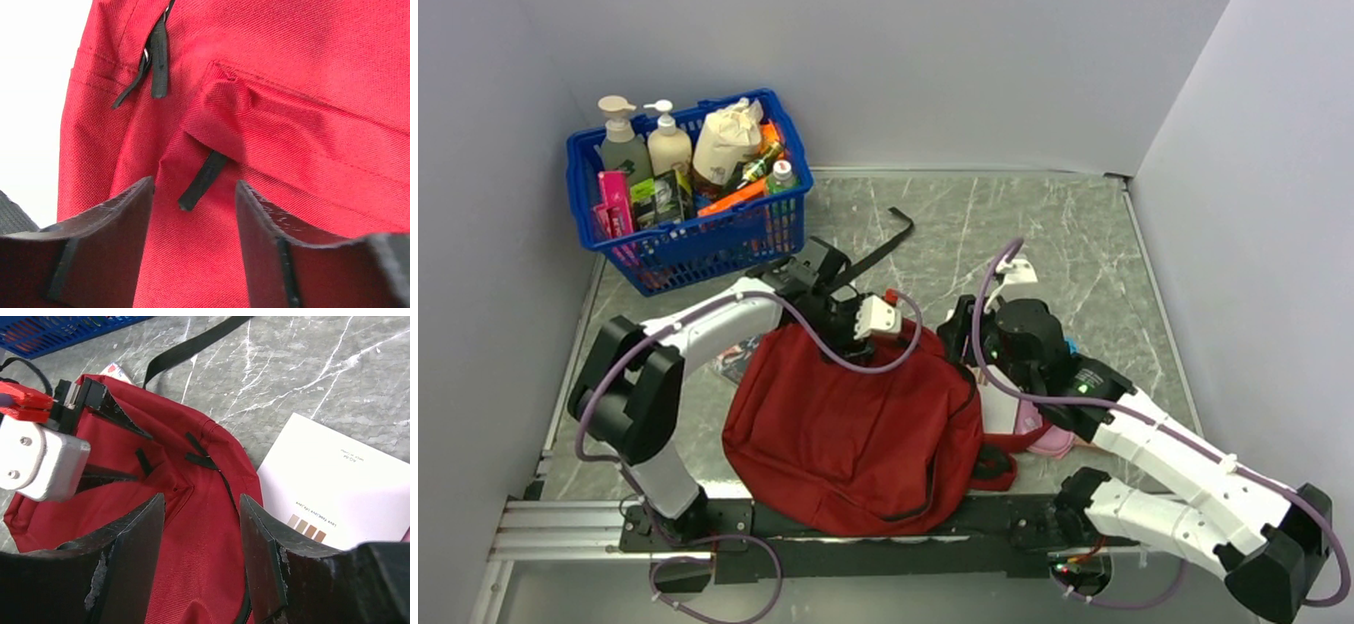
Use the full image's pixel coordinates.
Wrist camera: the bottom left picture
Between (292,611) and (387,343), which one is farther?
(387,343)

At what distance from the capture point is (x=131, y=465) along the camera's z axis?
0.327m

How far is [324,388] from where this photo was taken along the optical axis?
33.5 centimetres

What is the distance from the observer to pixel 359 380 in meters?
0.322

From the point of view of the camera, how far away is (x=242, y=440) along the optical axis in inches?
13.98

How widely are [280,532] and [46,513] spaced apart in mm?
394

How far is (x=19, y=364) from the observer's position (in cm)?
56.4

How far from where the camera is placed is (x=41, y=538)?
376 mm

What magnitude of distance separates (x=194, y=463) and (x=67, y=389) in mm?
147

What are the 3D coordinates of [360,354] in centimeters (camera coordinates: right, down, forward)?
(19.7, -15.0, 32.9)

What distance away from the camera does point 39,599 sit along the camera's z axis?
47 millimetres

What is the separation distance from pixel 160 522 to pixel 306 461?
19.9 centimetres

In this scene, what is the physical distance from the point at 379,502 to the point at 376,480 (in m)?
0.022

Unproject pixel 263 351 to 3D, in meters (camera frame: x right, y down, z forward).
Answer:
(0.080, -0.175, 0.375)

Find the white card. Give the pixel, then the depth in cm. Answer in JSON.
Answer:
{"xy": [339, 476], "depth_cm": 26.5}

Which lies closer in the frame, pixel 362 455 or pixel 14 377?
pixel 362 455

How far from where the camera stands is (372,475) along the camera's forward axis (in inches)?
10.05

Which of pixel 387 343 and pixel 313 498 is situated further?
pixel 387 343
